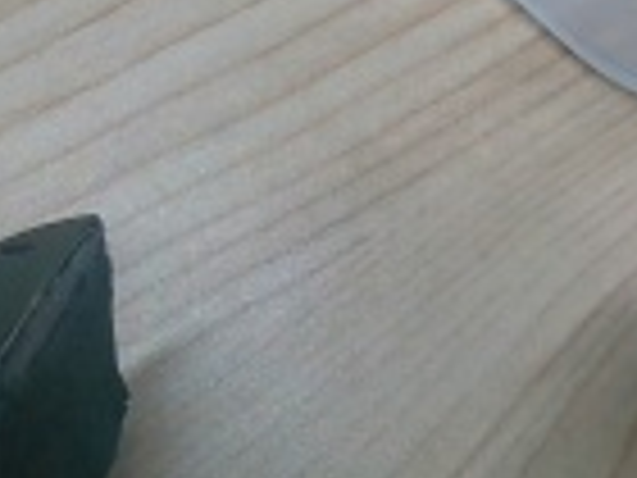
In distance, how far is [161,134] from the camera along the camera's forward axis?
12.4cm

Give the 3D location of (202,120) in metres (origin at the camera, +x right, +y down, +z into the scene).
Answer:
(-0.014, -0.015, 0.125)

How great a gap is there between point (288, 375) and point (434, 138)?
3.6cm

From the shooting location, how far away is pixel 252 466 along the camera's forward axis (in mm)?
104

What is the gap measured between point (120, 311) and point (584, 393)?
0.053m

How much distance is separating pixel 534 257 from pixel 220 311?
0.122 ft

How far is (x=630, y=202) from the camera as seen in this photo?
0.391ft

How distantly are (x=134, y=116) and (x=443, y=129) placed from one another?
0.039m

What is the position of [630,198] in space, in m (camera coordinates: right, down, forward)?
(0.038, -0.005, 0.119)

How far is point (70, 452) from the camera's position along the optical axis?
0.269ft

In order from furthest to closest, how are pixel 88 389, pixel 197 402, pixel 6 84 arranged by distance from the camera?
pixel 6 84 > pixel 197 402 > pixel 88 389

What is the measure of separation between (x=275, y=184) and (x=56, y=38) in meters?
0.036

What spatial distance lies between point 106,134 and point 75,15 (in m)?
0.020

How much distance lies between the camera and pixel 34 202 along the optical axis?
4.69 inches

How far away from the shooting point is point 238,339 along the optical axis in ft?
0.363

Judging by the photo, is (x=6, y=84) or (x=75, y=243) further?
(x=6, y=84)

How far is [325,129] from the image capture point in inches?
4.89

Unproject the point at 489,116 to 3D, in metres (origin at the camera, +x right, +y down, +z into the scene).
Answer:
(0.022, -0.015, 0.125)

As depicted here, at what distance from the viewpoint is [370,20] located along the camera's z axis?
13.2cm

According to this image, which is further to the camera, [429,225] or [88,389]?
[429,225]

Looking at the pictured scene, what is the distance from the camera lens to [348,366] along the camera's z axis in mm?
109

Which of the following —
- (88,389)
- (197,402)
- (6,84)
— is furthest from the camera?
(6,84)

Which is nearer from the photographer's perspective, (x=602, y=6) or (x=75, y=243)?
(x=75, y=243)
